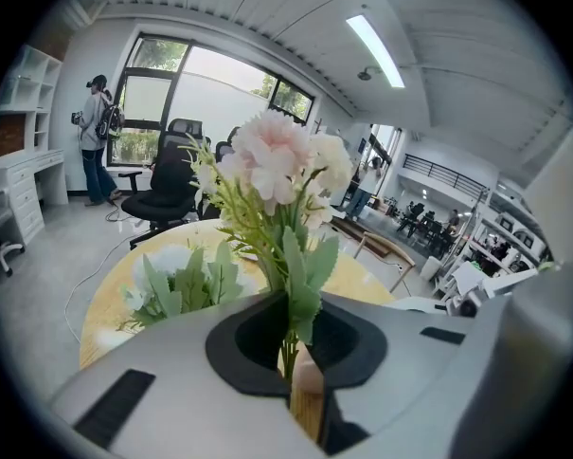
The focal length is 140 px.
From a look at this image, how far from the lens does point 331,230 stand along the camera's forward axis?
270.7cm

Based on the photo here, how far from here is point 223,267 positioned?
152 mm

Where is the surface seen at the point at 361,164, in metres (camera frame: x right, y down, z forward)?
(2.553, -2.205, 4.238)

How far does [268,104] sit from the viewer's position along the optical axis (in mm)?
2180

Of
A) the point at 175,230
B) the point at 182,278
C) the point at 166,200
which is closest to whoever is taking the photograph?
the point at 182,278

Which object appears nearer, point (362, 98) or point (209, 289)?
point (209, 289)

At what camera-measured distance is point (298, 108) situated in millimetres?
2493

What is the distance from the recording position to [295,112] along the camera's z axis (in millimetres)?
2524

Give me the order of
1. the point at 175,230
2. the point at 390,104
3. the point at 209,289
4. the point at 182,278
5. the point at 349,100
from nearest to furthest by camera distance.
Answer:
the point at 182,278 < the point at 209,289 < the point at 175,230 < the point at 390,104 < the point at 349,100

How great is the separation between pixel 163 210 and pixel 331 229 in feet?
8.67

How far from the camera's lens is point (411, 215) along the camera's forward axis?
3.34 meters

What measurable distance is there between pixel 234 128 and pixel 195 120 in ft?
1.44

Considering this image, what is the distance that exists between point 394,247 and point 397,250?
0.03 m

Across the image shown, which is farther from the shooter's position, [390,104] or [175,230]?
[390,104]

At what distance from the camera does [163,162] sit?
975 mm

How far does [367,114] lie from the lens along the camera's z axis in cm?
270.5

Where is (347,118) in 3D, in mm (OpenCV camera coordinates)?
(1567, -2885, 2919)

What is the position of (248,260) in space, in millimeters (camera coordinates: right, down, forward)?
(-81, 67, 299)

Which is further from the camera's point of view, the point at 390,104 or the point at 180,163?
the point at 390,104

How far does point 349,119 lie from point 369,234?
3.80 metres

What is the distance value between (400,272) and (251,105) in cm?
393.3

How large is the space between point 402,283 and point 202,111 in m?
4.11

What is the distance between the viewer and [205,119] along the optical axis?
183.3cm
